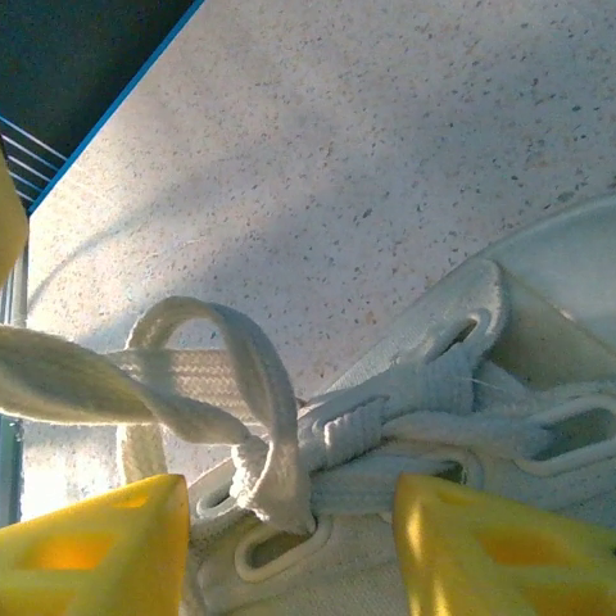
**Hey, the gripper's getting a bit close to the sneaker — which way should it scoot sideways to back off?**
left

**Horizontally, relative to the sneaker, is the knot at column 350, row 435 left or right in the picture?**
left

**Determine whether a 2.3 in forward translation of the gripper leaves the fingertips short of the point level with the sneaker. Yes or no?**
no

